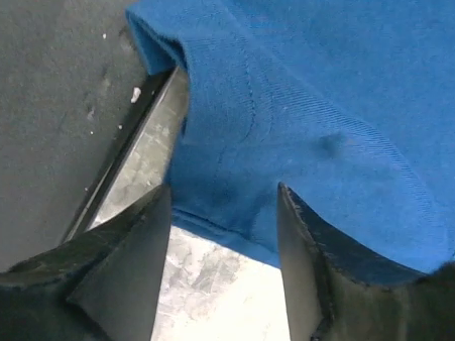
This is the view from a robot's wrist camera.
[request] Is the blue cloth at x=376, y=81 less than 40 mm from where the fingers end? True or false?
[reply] false
